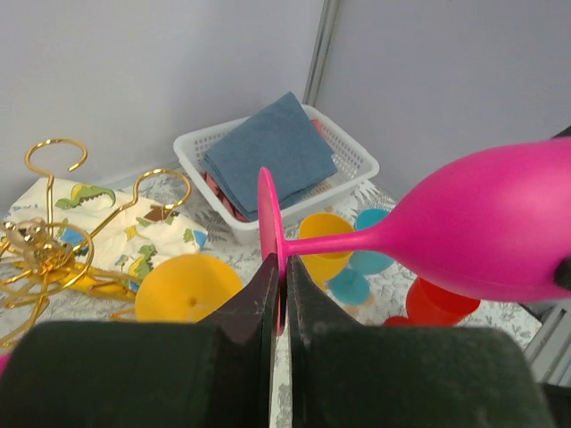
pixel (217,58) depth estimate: 680 millimeters
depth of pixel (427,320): 462 millimeters
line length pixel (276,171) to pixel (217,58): 251 millimeters
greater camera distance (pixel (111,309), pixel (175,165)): pixel (175,165)
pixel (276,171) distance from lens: 699 millimeters
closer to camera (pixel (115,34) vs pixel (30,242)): pixel (30,242)
